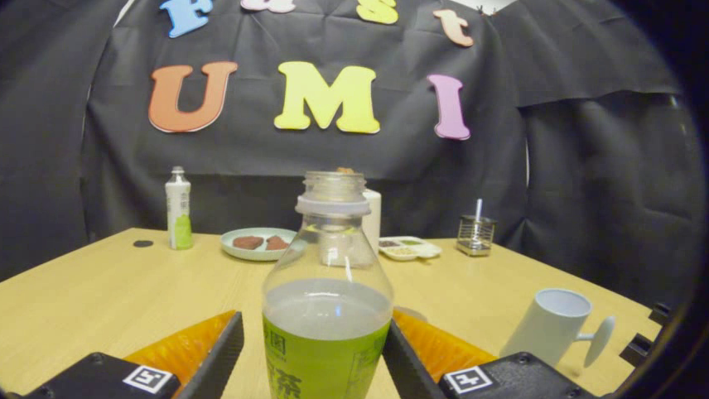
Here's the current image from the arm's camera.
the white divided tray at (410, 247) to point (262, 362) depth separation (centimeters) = 44.7
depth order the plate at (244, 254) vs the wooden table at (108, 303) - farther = plate
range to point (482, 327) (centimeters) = 28.8
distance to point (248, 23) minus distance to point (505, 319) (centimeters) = 44.9
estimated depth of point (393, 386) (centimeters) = 18.5
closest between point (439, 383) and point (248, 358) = point (439, 383)
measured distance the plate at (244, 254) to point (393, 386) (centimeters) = 42.0
